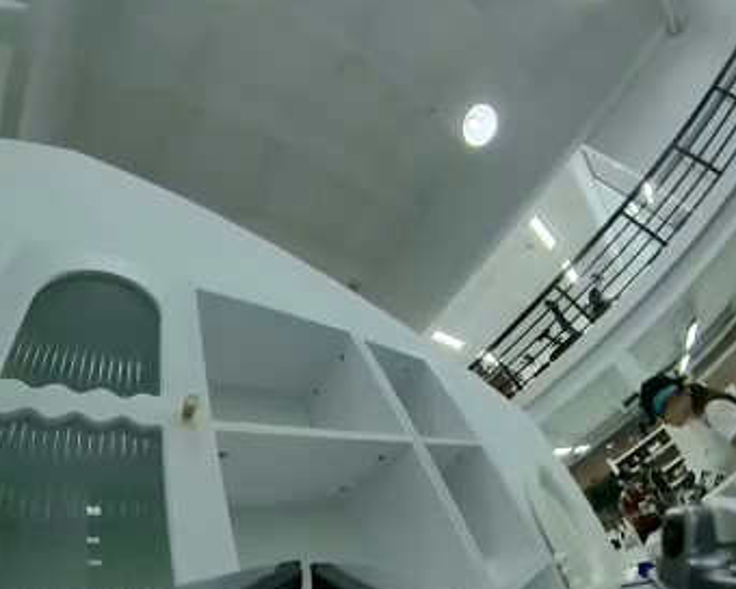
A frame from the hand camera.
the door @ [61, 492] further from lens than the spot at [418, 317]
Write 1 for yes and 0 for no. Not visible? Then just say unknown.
0
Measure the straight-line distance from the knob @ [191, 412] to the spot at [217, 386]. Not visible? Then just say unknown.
approximately 17 in
